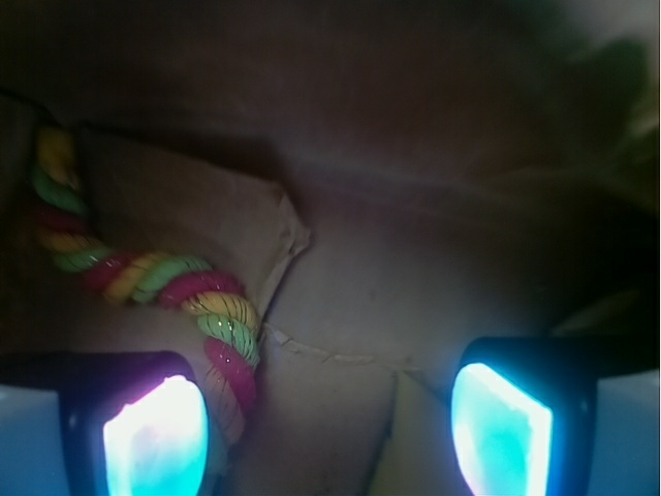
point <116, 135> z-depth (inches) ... 5.6
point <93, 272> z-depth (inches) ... 5.0
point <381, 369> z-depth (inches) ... 5.3
